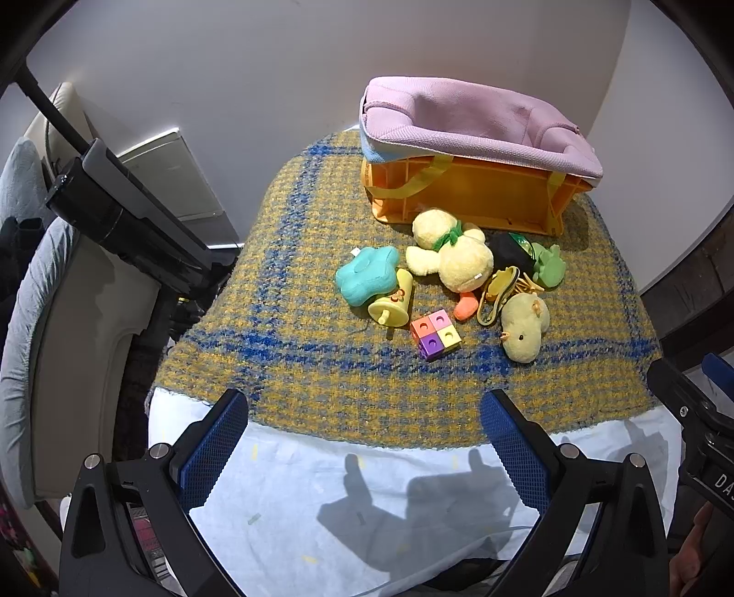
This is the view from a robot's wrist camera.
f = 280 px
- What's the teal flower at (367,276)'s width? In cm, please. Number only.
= 7.1
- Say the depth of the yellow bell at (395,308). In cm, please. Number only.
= 27.2
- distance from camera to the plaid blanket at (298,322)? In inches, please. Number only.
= 12.2
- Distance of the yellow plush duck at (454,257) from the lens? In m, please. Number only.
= 0.270
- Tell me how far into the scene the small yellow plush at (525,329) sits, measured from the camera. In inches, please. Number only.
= 9.5
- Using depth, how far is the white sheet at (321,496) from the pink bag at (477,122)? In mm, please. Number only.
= 491
